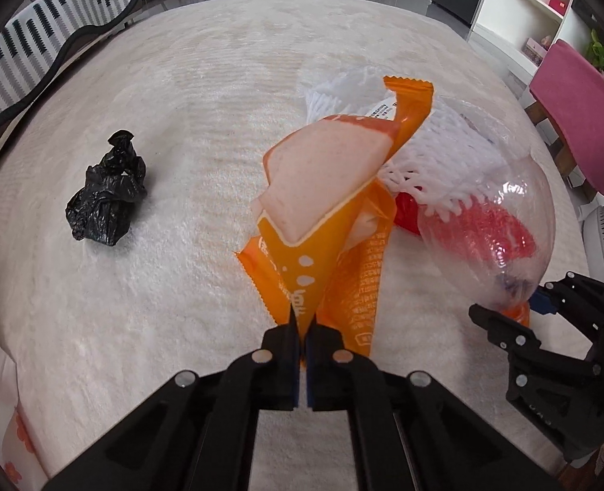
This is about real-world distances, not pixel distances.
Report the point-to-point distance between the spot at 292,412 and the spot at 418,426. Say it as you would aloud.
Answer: eleven centimetres
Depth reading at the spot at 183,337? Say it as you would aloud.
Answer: fifteen centimetres
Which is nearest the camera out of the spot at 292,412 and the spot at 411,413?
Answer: the spot at 411,413
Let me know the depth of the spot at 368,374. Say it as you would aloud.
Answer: seven centimetres
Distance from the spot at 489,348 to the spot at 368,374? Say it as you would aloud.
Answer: seventeen centimetres
